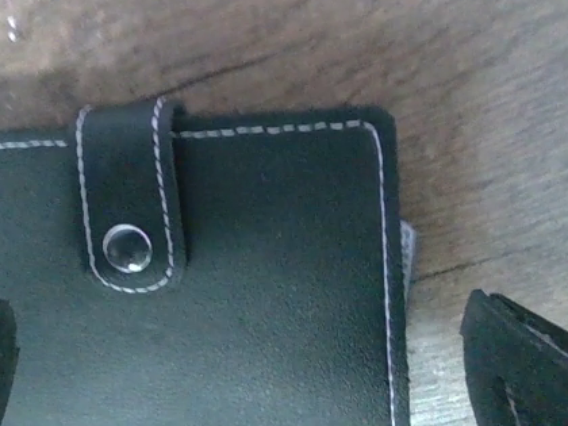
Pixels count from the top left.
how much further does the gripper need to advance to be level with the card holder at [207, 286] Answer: 13 millimetres
